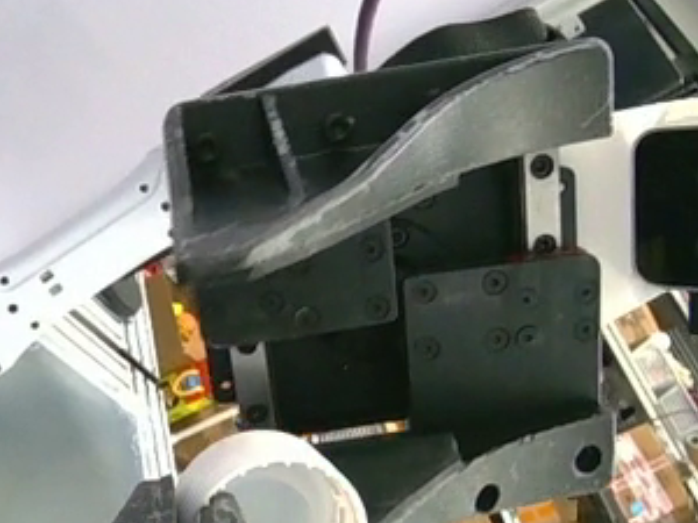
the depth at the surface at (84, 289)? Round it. That's 58 cm.
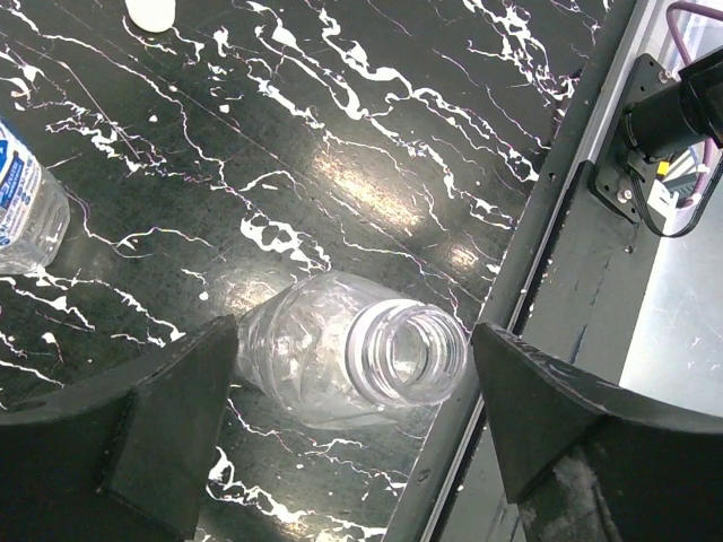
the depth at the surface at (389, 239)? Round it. That's 35 cm.
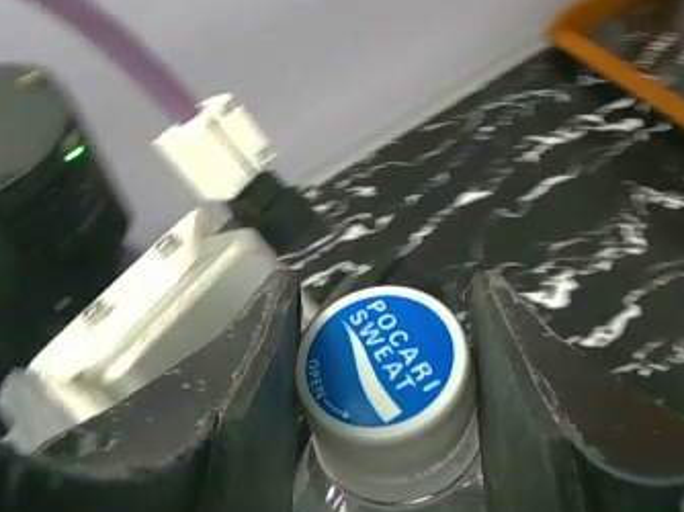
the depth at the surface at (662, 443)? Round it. That's 7 cm.
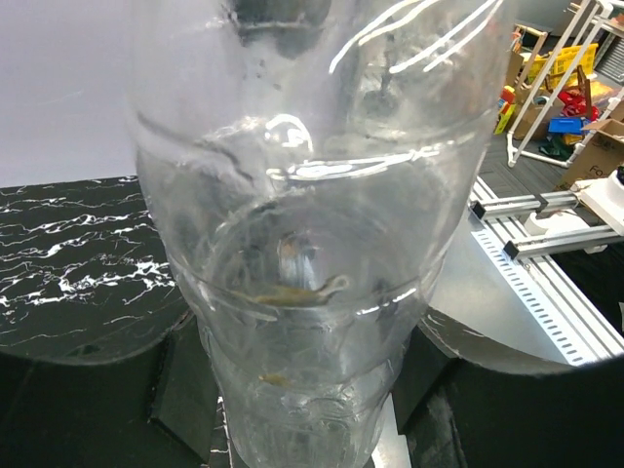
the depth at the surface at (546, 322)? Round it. That's 62 cm.
